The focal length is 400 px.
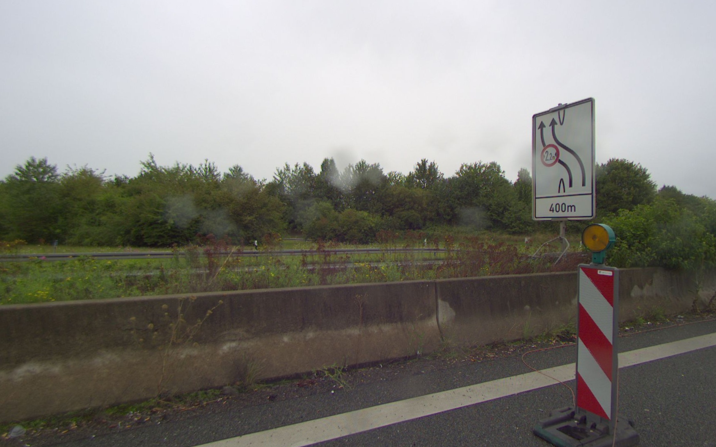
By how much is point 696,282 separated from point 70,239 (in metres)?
38.6

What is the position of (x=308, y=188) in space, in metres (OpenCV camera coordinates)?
(-7.91, -5.50, 65.12)

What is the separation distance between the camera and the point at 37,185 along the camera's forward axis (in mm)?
34189

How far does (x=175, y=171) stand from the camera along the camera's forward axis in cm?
3732

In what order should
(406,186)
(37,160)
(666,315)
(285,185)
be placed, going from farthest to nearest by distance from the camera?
(285,185) > (406,186) > (37,160) > (666,315)

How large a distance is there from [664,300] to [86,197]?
41.1m

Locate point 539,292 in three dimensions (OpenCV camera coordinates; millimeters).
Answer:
(2518, 913, 5614)

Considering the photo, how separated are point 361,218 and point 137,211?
19.9 m

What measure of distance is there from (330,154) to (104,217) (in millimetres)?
40757

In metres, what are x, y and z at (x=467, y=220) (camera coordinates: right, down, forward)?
(16.86, -0.41, 62.36)

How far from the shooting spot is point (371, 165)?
229ft

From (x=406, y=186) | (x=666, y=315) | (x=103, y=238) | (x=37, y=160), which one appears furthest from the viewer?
(x=406, y=186)

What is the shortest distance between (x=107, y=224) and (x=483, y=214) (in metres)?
48.6

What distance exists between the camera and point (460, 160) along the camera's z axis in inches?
2626

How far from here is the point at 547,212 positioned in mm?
7634

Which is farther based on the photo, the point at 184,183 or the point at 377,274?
the point at 184,183

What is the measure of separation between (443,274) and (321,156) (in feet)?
210

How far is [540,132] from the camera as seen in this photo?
25.6 ft

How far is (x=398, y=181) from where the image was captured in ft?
229

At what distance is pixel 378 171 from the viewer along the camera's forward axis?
2764 inches

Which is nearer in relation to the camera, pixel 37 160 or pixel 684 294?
pixel 684 294

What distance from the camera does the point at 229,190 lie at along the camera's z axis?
34.9 m

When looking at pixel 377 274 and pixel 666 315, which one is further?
pixel 666 315
